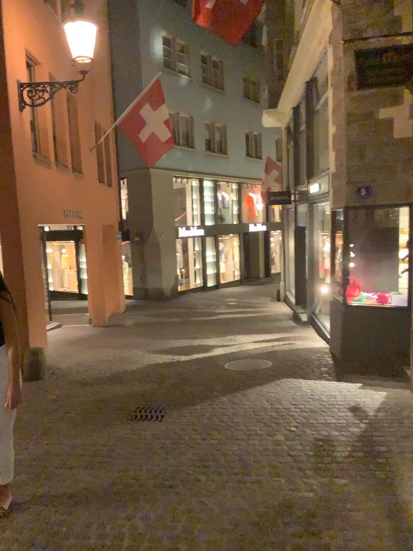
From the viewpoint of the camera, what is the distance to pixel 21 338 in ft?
9.62

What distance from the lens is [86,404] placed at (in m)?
4.97

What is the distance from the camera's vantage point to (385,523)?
2.67m

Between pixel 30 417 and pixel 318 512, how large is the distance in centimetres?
304

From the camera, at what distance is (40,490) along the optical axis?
3.17 m

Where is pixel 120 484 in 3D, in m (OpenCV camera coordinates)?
(-0.60, 1.52, 3.23)

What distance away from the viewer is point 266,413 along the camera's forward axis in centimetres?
456

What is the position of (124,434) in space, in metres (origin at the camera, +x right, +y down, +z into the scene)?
(-0.73, 1.49, 4.14)

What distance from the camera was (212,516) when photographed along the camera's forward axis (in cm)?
279

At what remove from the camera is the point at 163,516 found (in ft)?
9.22

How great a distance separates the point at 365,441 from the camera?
3812 millimetres

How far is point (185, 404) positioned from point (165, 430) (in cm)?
72

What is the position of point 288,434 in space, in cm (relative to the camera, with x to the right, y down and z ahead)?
(72, 145, 401)

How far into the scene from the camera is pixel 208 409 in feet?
15.6
